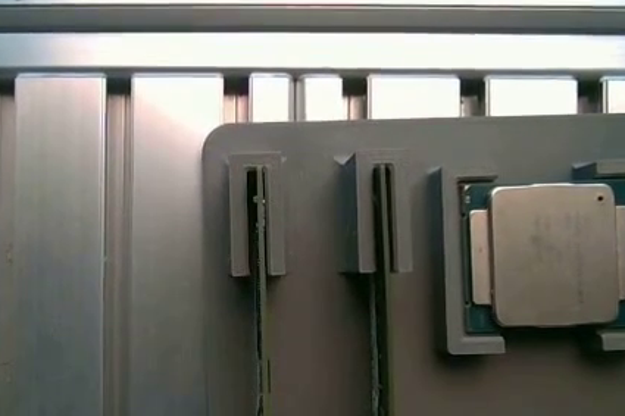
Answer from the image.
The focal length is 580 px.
### width of the square silver processor at (555, 262)?
A. 4 centimetres B. 13 centimetres C. 2 centimetres D. 7 centimetres
A.

